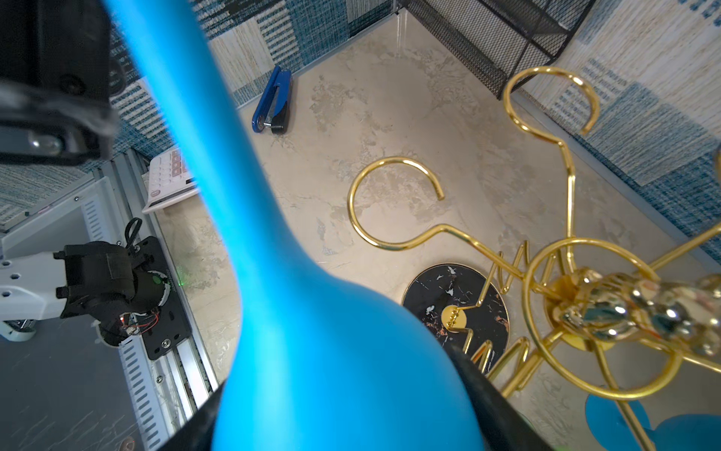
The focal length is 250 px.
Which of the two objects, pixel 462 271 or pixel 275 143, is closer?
pixel 462 271

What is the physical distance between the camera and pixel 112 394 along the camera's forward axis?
0.41 metres

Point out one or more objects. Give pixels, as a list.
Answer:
- wine glass rack [429,301]

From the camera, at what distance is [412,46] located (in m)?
0.57

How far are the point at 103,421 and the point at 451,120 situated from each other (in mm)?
761

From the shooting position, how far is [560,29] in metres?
0.39

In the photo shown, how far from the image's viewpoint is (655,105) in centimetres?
37.0

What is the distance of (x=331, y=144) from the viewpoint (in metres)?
0.51

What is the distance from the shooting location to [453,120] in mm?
503

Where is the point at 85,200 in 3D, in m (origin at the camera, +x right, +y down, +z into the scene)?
(-0.563, -0.043, 0.526)

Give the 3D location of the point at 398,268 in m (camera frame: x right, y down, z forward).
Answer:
(0.070, 0.071, 0.424)

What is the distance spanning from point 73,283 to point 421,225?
0.48 m

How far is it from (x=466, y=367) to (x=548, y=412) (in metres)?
0.41

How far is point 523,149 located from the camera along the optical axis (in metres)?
0.47

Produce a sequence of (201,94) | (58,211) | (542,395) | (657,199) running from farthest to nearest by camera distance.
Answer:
(58,211), (657,199), (542,395), (201,94)

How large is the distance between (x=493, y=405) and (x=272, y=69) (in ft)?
2.34

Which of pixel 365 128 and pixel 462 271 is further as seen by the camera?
pixel 365 128

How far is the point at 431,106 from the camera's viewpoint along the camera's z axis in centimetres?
51.8
